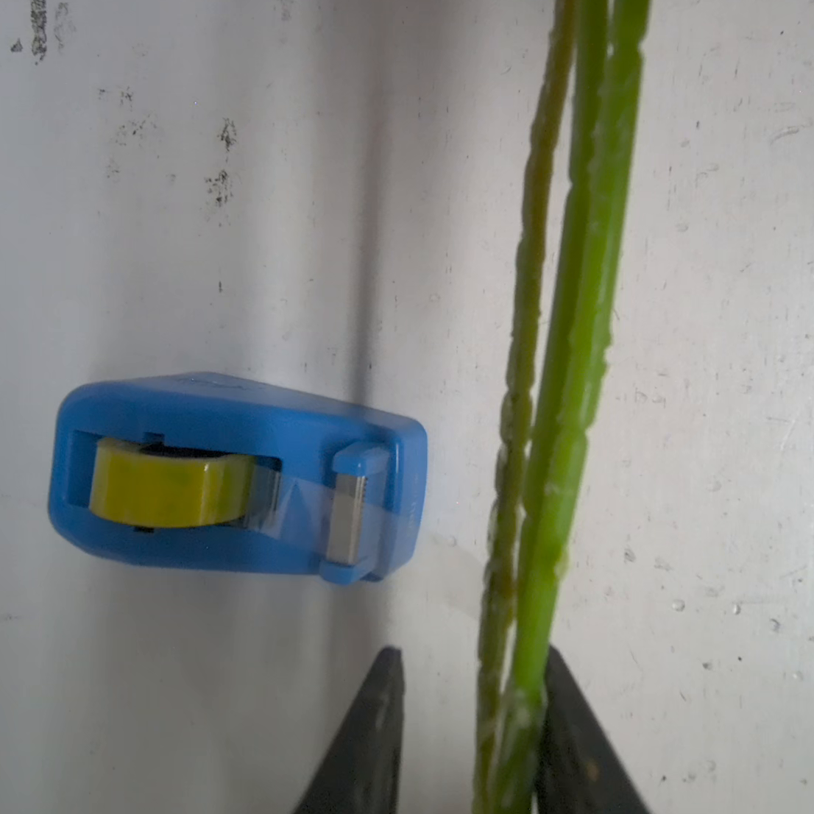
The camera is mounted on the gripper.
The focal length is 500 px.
If a wiper moved rightward across the whole photo, which would it pass later, the tape dispenser at (233, 483) or the stems at (569, 337)?
a) the tape dispenser
b) the stems

b)

In a re-render with exponential distance fog, which would show stronger contrast, the tape dispenser at (233, 483) or the stems at (569, 337)?
a) the stems
b) the tape dispenser

a)

Cropping slivers off the image's upper edge, which object is lost sooner, the stems at (569, 337) or the tape dispenser at (233, 483)?
a) the stems
b) the tape dispenser

a)

To move the view from the stems at (569, 337) over to the tape dispenser at (233, 483), should the camera pan right or left?
a) right
b) left

b)

